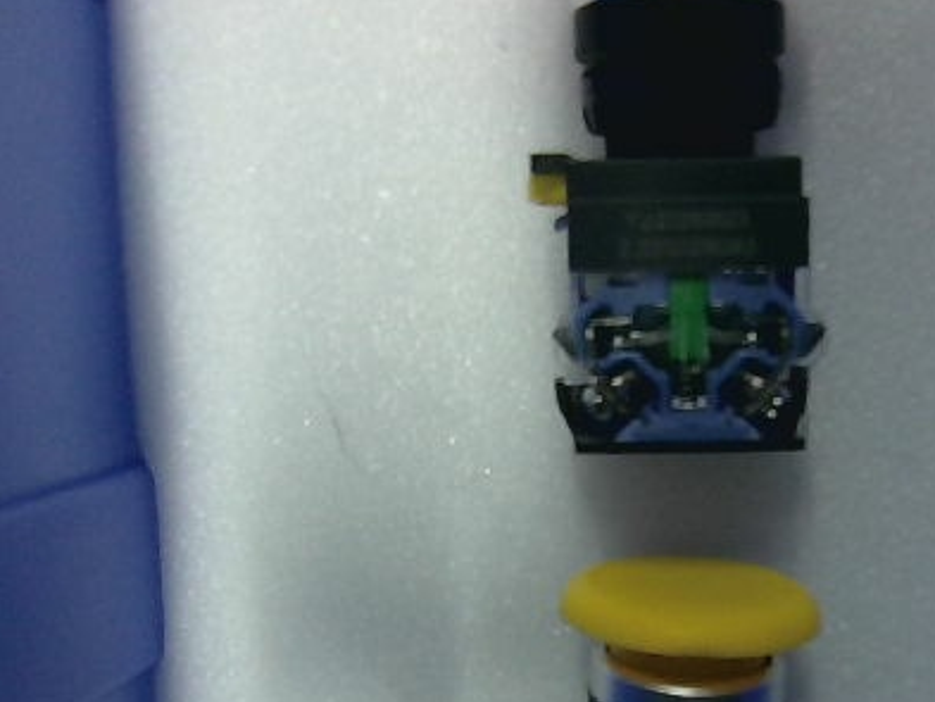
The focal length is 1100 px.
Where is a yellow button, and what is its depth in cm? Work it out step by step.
Pixel: (657, 605)
Edges: (562, 601), (819, 613)
Span in pixels = √((819 - 562)² + (613 - 601)²) = 257 px
Actual span ≈ 3.9 cm
Depth = focal length · actual span / span in pixels = 1100 · 3.9 / 257 = 16.7 cm
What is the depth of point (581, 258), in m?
0.15
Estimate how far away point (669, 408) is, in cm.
15.2
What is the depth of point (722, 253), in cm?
14.6
